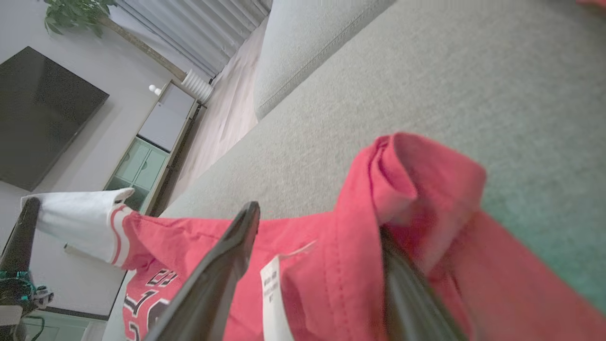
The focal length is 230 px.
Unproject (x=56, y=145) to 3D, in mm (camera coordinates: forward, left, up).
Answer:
(1789, 1988, 352)

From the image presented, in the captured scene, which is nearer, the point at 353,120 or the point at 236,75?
the point at 353,120

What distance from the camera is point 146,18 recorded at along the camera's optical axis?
9.774 ft

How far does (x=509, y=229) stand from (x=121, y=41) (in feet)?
12.74

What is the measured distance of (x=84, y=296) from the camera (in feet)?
5.48

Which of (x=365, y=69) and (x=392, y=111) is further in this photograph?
(x=365, y=69)

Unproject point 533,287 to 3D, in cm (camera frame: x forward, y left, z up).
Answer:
(7.4, -7.7, -3.3)

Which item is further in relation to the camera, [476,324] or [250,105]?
[250,105]

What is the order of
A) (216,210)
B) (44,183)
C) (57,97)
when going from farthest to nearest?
(57,97)
(44,183)
(216,210)

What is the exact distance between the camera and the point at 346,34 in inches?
15.29

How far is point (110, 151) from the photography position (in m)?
2.12

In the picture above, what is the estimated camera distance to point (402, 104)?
152mm

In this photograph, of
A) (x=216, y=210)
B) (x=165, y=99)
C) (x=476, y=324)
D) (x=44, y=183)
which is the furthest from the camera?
(x=165, y=99)

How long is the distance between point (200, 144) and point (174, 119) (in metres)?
0.55

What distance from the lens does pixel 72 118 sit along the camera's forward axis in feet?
6.37

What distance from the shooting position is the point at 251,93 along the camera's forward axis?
5.962 ft

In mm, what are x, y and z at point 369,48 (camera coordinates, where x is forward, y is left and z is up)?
(221, -63, 135)

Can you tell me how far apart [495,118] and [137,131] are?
2598 millimetres

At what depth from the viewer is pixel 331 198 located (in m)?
0.16

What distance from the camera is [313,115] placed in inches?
8.89

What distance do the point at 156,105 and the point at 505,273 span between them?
2.89m

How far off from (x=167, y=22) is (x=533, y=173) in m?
4.15

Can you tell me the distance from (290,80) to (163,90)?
8.726 feet
